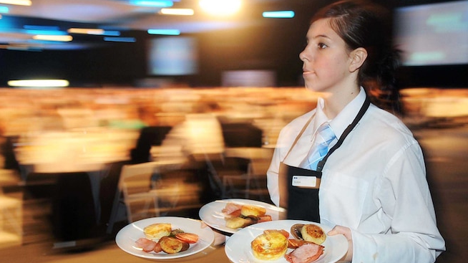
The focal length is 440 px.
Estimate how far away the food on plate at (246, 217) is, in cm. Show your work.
Edge pixels: (224, 219), (265, 208)
Physical span ≈ 12.4 cm
Span in pixels = sqrt((265 - 224)^2 + (219 - 208)^2) = 42 px
Depth = focal length * physical span / span in pixels = 440 * 12.4 / 42 = 129.9 cm
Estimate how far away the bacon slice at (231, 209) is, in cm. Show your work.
Edge pixels: (222, 209), (240, 209)
Physical span ≈ 5.6 cm
Span in pixels = 240 - 222 = 18 px
Depth = focal length * physical span / span in pixels = 440 * 5.6 / 18 = 136.9 cm
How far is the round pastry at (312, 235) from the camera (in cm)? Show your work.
Edge pixels: (301, 234), (326, 234)
Physical span ≈ 5.9 cm
Span in pixels = 326 - 301 = 25 px
Depth = focal length * physical span / span in pixels = 440 * 5.9 / 25 = 103.8 cm
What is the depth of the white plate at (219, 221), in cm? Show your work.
Edge pixels: (200, 218), (284, 212)
Physical span ≈ 25.8 cm
Span in pixels = sqrt((284 - 200)^2 + (218 - 212)^2) = 84 px
Depth = focal length * physical span / span in pixels = 440 * 25.8 / 84 = 135.1 cm
